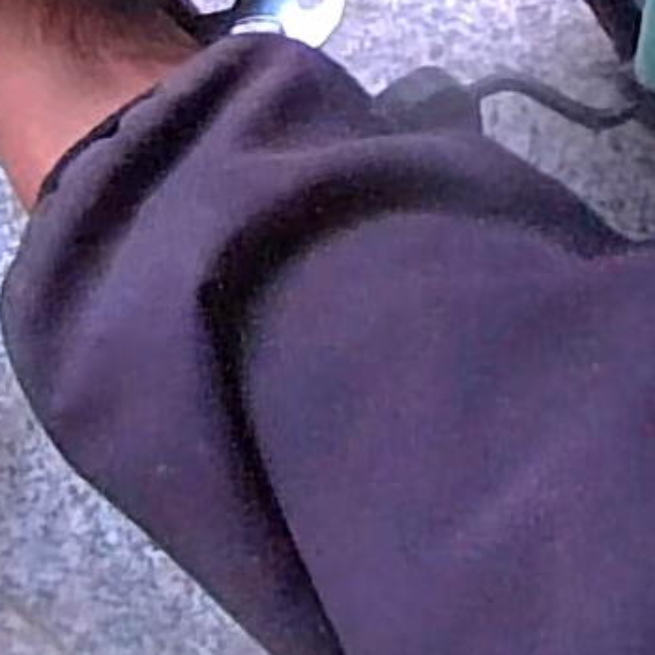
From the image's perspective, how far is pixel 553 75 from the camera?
0.537 meters

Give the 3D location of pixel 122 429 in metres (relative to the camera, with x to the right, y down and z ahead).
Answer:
(-0.039, 0.019, 0.211)

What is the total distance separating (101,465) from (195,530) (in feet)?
0.073

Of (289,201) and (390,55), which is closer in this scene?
(289,201)

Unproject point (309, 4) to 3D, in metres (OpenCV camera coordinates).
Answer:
(-0.004, -0.081, 0.273)

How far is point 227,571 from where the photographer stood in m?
0.207

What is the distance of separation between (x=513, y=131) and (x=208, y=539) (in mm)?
374

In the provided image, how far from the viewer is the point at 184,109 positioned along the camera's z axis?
0.735 ft

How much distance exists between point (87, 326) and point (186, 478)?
0.112 ft

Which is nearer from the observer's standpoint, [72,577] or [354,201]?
[354,201]

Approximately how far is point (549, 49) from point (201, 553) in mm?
399

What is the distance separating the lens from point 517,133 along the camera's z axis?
537 mm

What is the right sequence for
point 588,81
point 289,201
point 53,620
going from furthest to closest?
point 588,81 > point 53,620 > point 289,201

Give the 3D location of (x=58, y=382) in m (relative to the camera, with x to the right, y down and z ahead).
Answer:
(-0.051, 0.011, 0.212)

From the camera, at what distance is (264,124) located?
219 millimetres

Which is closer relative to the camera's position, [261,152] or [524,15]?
[261,152]

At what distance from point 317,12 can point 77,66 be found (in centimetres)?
6.3

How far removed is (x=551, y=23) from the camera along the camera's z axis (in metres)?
0.542

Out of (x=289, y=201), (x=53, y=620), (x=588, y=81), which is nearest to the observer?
(x=289, y=201)

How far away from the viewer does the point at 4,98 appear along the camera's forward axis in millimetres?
243

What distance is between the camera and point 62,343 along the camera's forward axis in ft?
0.690

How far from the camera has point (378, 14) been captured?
0.543 meters
